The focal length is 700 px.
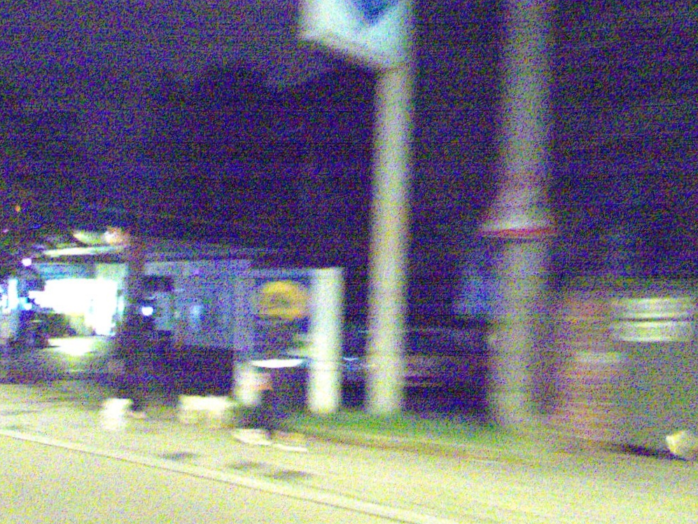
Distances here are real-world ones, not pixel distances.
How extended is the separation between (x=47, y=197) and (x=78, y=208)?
2.76 ft

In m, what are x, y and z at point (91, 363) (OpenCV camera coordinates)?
(-9.53, 3.64, 25.24)

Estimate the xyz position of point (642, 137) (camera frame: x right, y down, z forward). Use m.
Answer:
(3.14, -1.29, 7.76)

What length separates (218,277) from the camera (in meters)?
31.2

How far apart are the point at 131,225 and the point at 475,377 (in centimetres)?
1258

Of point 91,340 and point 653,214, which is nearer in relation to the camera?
point 653,214

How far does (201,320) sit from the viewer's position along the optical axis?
3198cm

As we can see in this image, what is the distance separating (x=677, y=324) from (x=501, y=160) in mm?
3584

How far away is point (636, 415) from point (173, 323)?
2960cm

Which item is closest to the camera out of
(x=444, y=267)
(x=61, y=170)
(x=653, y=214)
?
(x=653, y=214)

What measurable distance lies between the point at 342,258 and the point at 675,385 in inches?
1167

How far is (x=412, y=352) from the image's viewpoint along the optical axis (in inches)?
599

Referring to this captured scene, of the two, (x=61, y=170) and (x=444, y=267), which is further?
(x=444, y=267)

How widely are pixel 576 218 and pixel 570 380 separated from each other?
3.10 m

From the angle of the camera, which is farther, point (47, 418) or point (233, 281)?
point (233, 281)

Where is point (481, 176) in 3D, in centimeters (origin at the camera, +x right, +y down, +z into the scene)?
(187, -116, 1012)

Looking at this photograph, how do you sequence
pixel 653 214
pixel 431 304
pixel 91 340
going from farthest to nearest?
pixel 91 340, pixel 431 304, pixel 653 214

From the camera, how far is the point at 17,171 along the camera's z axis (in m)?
19.1

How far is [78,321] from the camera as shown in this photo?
38.8 meters

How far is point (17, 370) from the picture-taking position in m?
21.8

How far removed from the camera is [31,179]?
19881mm

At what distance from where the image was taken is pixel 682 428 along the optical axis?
6.46 metres

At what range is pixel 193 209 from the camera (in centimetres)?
4059
